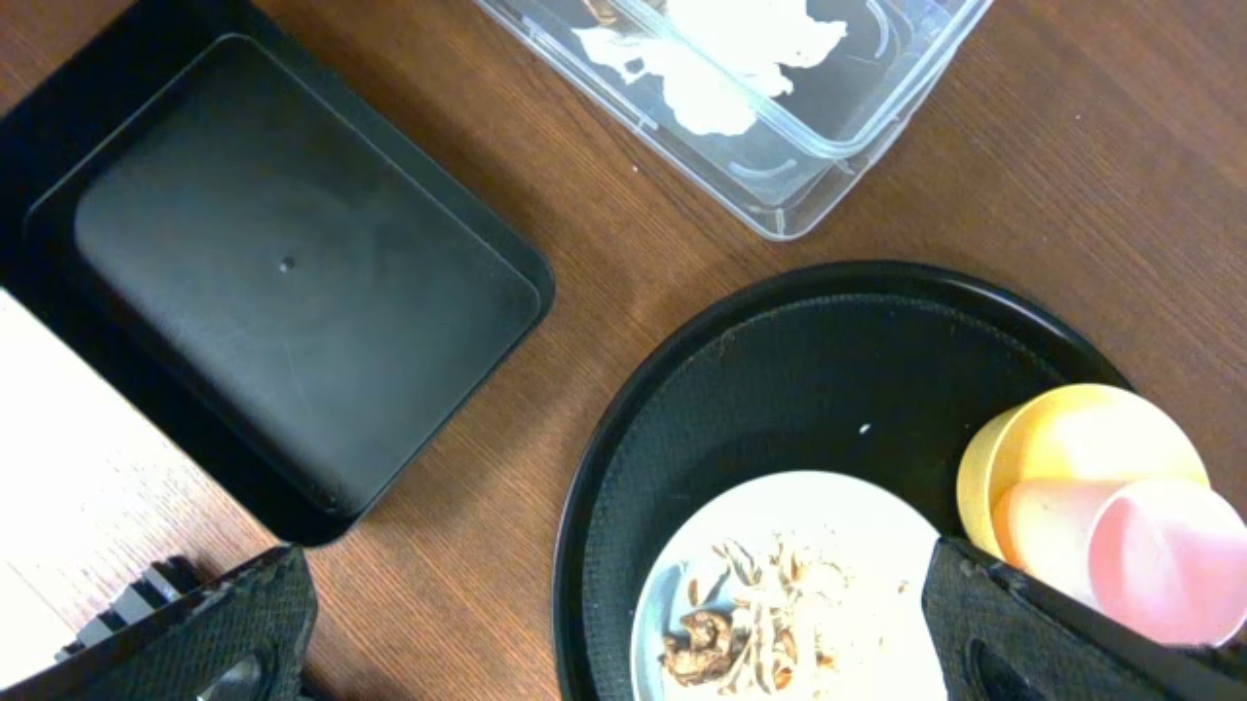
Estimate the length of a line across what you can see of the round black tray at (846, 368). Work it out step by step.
True span ≈ 31.1 cm
Edges: (555, 560), (1048, 313)
Span in the image = √((1048 − 555)² + (560 − 313)²) = 551 px
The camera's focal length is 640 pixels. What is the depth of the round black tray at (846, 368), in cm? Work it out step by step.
Depth = focal length × true span ÷ span in the image = 640 × 31.1 ÷ 551 = 36.1 cm
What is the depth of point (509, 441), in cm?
34.9
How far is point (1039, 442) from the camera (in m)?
0.345
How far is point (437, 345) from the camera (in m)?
0.350
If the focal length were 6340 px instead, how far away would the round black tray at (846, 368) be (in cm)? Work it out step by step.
Depth = focal length × true span ÷ span in the image = 6340 × 31.1 ÷ 551 = 357.8 cm
